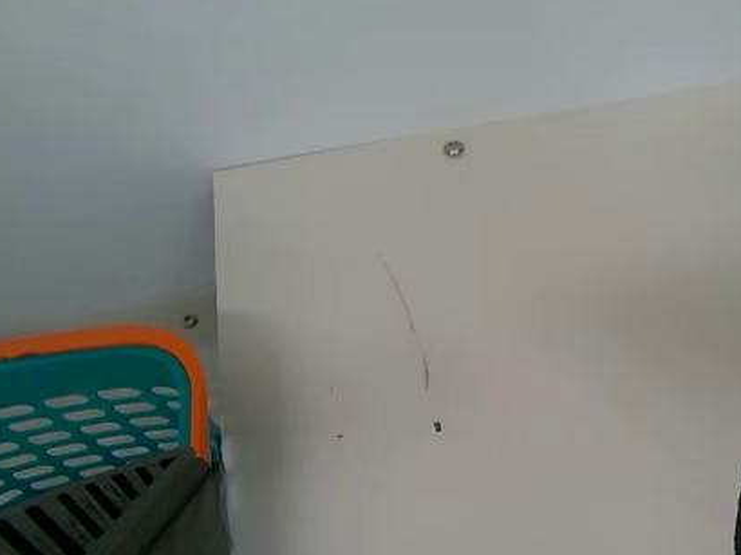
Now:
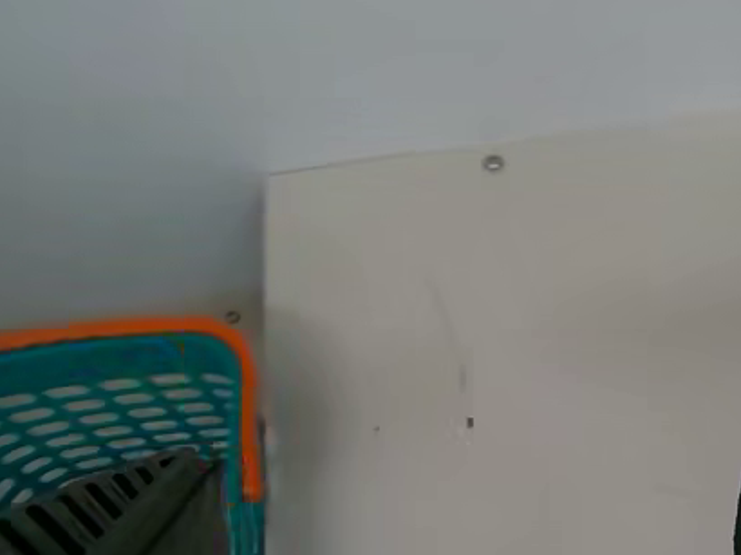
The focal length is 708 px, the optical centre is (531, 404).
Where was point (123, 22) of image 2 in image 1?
[39, 10]
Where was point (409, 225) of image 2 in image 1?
[367, 217]
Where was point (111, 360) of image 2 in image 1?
[53, 376]
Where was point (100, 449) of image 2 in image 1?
[54, 468]
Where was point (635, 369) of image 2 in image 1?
[610, 361]
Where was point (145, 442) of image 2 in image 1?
[102, 458]
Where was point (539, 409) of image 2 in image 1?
[510, 408]
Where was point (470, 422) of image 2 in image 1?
[438, 425]
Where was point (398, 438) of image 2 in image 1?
[363, 445]
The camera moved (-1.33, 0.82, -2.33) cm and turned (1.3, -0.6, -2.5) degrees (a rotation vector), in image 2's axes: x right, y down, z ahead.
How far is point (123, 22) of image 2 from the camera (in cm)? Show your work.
In image 1: (39, 10)
Lens distortion: small
Without the rotation = (39, 10) rotated by (-1.3, 0.6, 2.5) degrees = (73, 13)
Parallax in x = 73 - 123 = -50 px
Pixels from centre = 73 - 531 = -458 px
Depth = (focal length * move right - pixels from centre * move ahead) / parallax = (708 * (-1.33) - (-458) * (-2.33)) / (-50) = (-941.64 - 1067.14) / (-50) = -2008.78 / (-50) = 40.2 cm
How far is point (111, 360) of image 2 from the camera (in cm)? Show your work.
In image 1: (53, 376)
Lens distortion: small
Without the rotation = (53, 376) rotated by (-1.3, 0.6, 2.5) degrees = (65, 372)
Parallax in x = 65 - 111 = -46 px
Pixels from centre = 65 - 531 = -466 px
Depth = (focal length * move right - pixels from centre * move ahead) / parallax = (708 * (-1.33) - (-466) * (-2.33)) / (-46) = (-941.64 - 1085.78) / (-46) = -2027.42 / (-46) = 44.1 cm
